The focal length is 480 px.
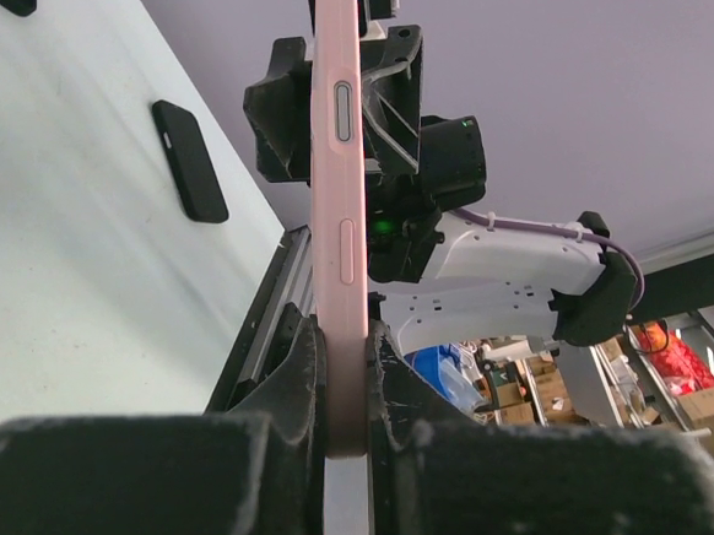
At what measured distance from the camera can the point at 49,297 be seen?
1.150 ft

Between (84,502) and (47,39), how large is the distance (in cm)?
54.4

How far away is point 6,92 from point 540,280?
501 mm

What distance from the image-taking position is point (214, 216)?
584mm

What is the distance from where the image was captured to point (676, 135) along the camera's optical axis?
0.75 metres

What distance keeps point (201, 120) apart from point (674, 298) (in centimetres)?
93.9

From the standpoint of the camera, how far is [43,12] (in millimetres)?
452

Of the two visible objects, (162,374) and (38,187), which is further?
(162,374)

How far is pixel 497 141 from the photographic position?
773 mm

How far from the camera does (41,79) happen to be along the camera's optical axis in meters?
0.42

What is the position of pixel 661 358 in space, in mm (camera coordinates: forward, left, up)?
(4270, -2739, -822)

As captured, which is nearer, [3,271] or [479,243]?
[3,271]

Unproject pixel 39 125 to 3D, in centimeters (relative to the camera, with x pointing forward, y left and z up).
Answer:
(39.9, 26.6, 11.9)

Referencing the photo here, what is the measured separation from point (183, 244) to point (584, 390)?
98.0 centimetres

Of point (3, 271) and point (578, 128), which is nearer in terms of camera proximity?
point (3, 271)

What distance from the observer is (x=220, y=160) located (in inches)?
26.48

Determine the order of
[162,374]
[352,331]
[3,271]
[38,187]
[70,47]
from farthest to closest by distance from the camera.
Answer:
[70,47]
[162,374]
[38,187]
[3,271]
[352,331]

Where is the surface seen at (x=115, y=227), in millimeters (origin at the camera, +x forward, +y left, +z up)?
(439, 223, 37)

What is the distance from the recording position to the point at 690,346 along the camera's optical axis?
436.8 cm

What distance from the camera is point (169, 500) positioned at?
31mm

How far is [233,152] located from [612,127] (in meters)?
0.59

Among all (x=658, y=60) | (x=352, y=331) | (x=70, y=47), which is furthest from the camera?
(x=658, y=60)

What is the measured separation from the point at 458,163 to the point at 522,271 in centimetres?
15.3
